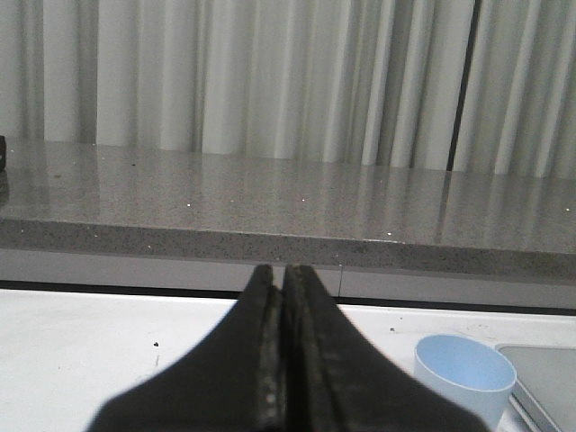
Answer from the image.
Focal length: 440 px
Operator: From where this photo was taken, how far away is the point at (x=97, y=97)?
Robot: 1087 millimeters
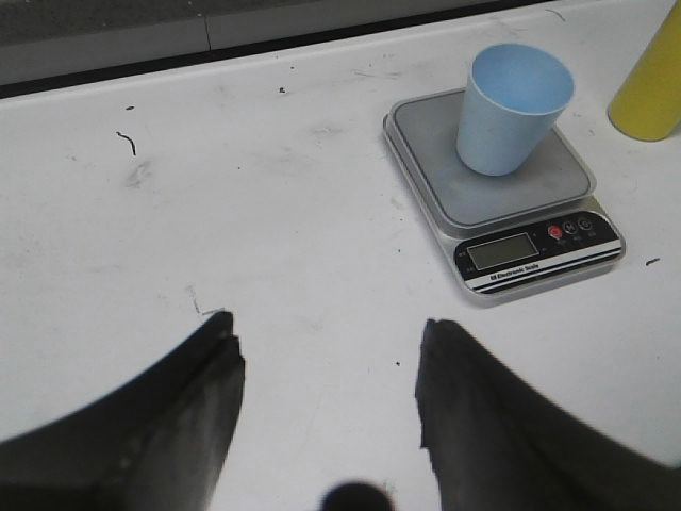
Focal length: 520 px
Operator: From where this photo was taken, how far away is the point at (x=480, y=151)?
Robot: 409 millimeters
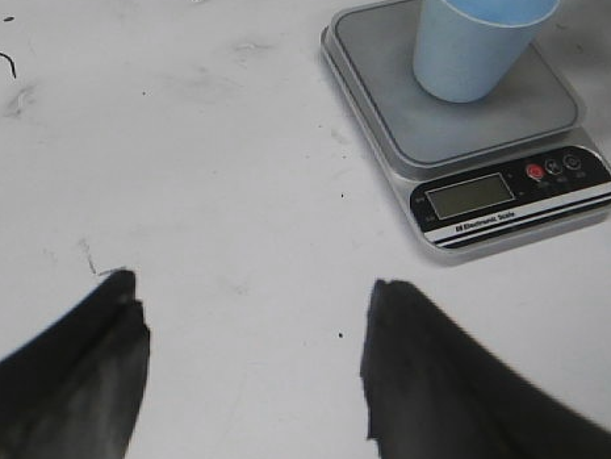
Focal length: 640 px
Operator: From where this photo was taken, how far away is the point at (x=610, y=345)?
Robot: 404 millimeters
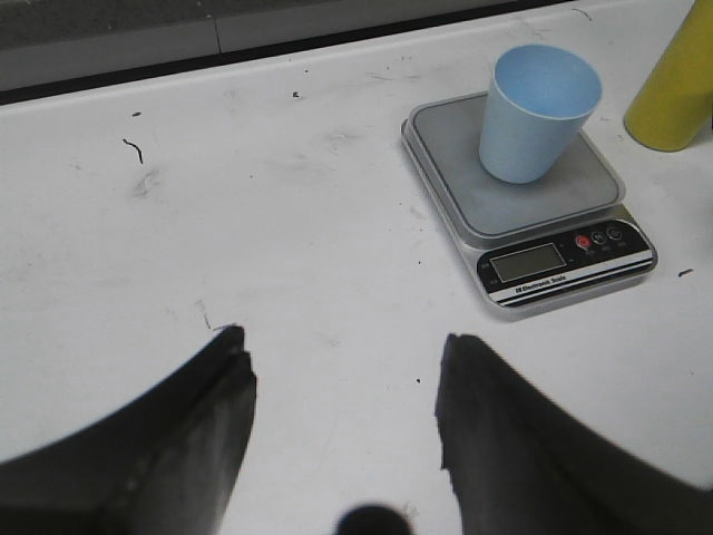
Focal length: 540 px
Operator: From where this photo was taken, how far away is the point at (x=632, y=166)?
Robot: 503 millimeters
